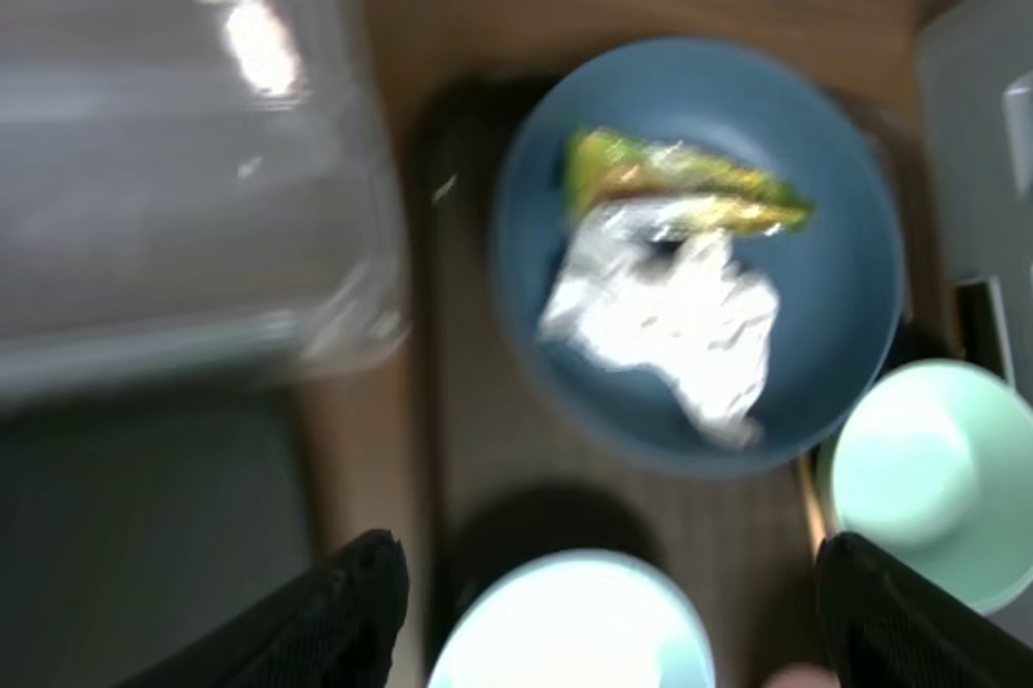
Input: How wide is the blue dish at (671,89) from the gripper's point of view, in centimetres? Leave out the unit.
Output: 19.9
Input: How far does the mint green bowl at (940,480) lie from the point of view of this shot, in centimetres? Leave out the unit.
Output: 34.6
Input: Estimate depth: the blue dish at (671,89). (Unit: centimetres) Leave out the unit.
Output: 30.7
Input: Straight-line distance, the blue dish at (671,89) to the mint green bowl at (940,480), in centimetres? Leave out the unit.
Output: 25.7
